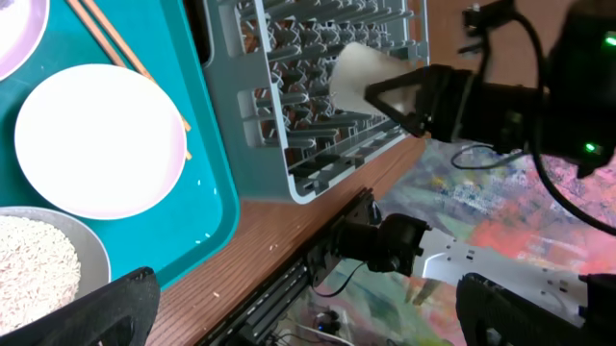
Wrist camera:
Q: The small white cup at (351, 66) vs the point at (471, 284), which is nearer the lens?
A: point at (471, 284)
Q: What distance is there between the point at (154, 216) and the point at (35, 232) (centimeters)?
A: 10
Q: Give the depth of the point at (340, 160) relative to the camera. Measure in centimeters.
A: 46
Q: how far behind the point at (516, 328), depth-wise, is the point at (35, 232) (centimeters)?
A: 16
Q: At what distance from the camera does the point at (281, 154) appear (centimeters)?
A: 32
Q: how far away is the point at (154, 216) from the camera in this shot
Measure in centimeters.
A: 32
